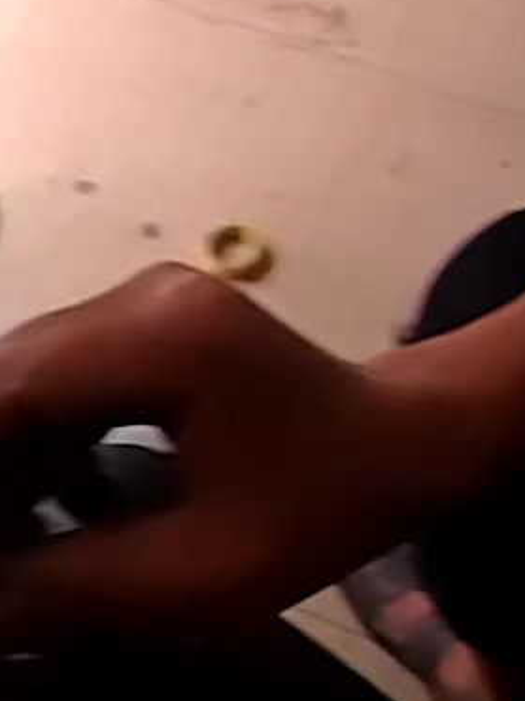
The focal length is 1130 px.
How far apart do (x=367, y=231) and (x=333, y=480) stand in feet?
2.959

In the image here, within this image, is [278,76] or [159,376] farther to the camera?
[278,76]

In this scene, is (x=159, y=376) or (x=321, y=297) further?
(x=321, y=297)

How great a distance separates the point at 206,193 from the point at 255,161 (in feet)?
0.208

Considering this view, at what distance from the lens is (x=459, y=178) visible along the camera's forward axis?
3.998 feet

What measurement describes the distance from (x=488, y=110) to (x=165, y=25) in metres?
0.372

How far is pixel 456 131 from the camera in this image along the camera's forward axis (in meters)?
1.243

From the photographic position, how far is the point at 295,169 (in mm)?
1181

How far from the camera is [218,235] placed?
1119 millimetres

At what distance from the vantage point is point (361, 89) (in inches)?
49.14

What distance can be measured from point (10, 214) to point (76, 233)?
6.8cm

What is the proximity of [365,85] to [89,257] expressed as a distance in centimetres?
35.9

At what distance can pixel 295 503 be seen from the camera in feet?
0.892

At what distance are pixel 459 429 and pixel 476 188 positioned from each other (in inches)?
37.23

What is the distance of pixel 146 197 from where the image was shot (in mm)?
1165

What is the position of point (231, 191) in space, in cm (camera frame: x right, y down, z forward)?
(-3.2, -16.1, 115.9)

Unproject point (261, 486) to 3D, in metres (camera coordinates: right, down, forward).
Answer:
(0.000, 0.032, 0.268)

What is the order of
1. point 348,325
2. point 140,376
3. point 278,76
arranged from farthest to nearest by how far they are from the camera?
1. point 278,76
2. point 348,325
3. point 140,376

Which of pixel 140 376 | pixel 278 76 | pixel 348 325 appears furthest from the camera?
pixel 278 76

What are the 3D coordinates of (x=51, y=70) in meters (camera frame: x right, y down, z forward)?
(-0.226, -0.299, 1.224)

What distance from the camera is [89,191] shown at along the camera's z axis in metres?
1.162

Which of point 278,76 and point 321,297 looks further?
point 278,76

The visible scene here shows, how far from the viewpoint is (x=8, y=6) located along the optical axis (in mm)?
1278
